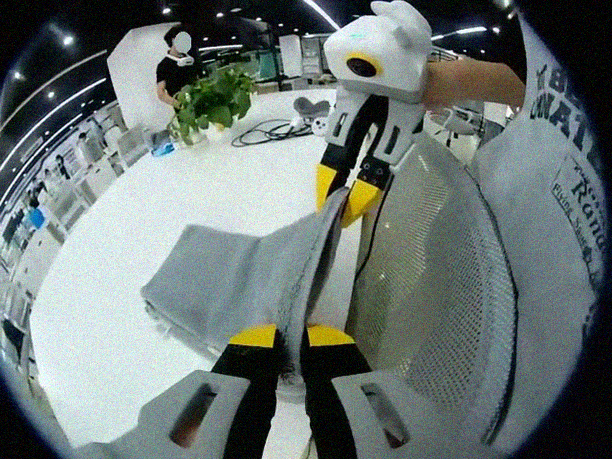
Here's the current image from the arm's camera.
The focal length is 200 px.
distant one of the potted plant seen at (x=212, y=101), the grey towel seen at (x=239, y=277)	The potted plant.
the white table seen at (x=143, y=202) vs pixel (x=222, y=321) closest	Pixel (x=222, y=321).
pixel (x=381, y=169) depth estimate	14.7 centimetres.
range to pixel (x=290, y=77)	268.4 centimetres.
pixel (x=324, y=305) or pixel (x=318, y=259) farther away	Pixel (x=324, y=305).
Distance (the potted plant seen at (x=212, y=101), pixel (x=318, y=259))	72.9 centimetres.
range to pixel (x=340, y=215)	15.9 centimetres.
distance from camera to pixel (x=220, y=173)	51.7 centimetres.
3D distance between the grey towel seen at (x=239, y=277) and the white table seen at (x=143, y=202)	49.2 centimetres.
